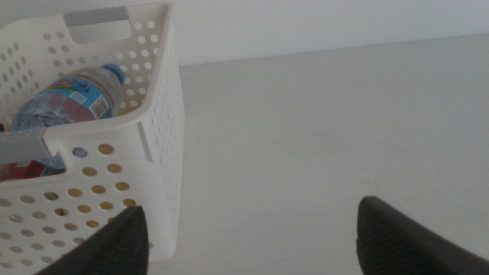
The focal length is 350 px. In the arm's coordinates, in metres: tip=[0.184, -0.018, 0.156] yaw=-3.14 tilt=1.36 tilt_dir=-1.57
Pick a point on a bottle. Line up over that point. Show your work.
Bottle: at (82, 98)
Going straight down, the gripper lands: below the image
Gap right in the image: about -0.157 m
Gap up in the image: about 0.211 m
Image right, in the arm's axes = (cos(yaw), sin(yaw)) = (cos(-3.14), sin(-3.14)) = (-1.000, -0.002)
Image up, in the arm's axes = (-sin(yaw), cos(yaw)) = (0.002, -1.000)
Move = gap right * image right + gap up * image up = -0.157 * (-1.000, -0.002) + 0.211 * (0.002, -1.000) = (0.157, -0.211) m
Target = tip + move = (0.184, -0.018) + (0.157, -0.211) = (0.341, -0.229) m
Distance to move = sqrt(0.157^2 + (-0.211)^2) = 0.263 m
Lined up before moving (within 0.02 m)? 0.263 >= 0.02, so no
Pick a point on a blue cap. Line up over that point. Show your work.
Blue cap: at (111, 67)
Going straight down, the gripper lands: below the image
Gap right in the image: about -0.169 m
Gap up in the image: about 0.325 m
Image right, in the arm's axes = (cos(yaw), sin(yaw)) = (cos(-3.14), sin(-3.14)) = (-1.000, -0.002)
Image up, in the arm's axes = (-sin(yaw), cos(yaw)) = (0.002, -1.000)
Move = gap right * image right + gap up * image up = -0.169 * (-1.000, -0.002) + 0.325 * (0.002, -1.000) = (0.170, -0.325) m
Target = tip + move = (0.184, -0.018) + (0.170, -0.325) = (0.354, -0.343) m
Distance to move = sqrt(0.170^2 + (-0.325)^2) = 0.367 m
Lined up before moving (within 0.02 m)? 0.367 >= 0.02, so no
